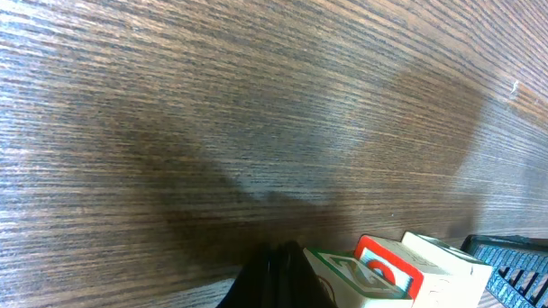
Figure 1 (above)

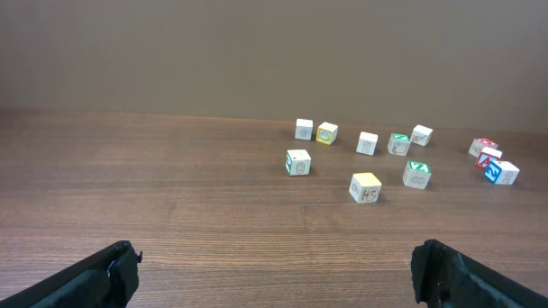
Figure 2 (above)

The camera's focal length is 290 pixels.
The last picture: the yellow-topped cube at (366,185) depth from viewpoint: 15.3 inches
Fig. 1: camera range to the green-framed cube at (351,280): 3.7 inches
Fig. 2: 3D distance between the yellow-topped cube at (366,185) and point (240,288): 8.3 inches
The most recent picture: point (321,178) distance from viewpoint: 17.6 inches
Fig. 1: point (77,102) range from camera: 2.5 inches
